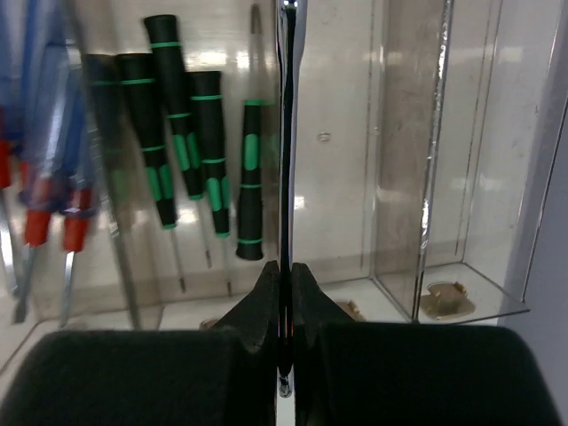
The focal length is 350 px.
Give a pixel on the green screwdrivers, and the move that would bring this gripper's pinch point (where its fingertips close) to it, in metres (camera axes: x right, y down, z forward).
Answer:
[191, 151], offset (-0.053, -0.059, 0.048)

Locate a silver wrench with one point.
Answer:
[287, 133]

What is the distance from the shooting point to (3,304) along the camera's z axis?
21.7 cm

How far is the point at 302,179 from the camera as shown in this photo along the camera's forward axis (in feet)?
0.75

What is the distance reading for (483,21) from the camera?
21.9 cm

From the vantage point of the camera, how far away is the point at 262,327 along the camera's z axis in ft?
0.27

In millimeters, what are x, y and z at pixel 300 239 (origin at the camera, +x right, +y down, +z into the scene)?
(8, 17, 244)

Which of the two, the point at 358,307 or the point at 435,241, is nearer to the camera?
the point at 358,307

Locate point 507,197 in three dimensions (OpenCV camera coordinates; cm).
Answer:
(17.1, -1.4, 27.0)

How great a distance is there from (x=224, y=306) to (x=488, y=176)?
0.709ft

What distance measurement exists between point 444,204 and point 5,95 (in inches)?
10.83

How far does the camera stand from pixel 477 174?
256mm

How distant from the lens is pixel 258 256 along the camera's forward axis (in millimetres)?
225

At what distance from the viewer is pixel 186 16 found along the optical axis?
0.18 metres

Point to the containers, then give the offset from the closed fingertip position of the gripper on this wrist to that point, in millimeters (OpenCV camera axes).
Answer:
(435, 142), offset (77, -60, 28)

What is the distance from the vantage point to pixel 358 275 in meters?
0.27

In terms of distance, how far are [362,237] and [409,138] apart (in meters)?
0.08

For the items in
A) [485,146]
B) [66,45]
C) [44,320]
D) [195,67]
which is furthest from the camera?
[485,146]

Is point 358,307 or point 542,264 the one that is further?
point 542,264

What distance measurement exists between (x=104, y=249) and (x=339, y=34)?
0.19 meters
